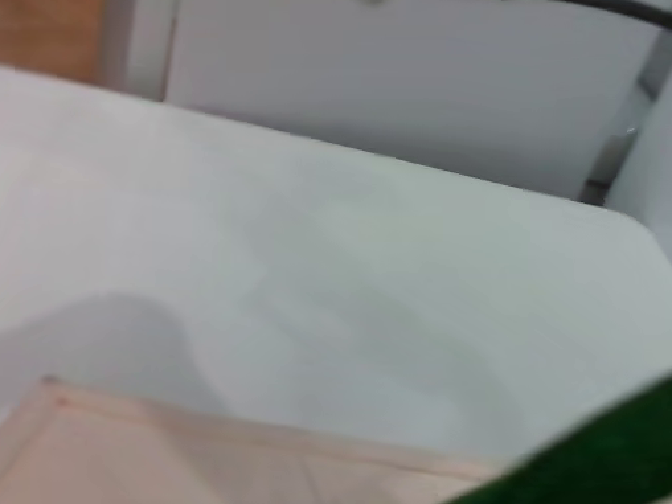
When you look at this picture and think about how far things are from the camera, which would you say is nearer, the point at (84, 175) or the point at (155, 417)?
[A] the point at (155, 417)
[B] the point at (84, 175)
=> A
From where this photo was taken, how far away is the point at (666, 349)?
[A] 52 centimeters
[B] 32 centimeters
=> A
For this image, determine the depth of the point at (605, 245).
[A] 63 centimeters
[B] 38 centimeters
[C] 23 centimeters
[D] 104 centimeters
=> A
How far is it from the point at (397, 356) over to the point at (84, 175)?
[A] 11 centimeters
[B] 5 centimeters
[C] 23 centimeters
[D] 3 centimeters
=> C
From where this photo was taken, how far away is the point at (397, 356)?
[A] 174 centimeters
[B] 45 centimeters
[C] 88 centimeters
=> B
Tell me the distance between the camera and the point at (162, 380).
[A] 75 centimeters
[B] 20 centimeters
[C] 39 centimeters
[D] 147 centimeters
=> C
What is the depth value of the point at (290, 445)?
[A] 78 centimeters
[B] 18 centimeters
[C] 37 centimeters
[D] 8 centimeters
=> C
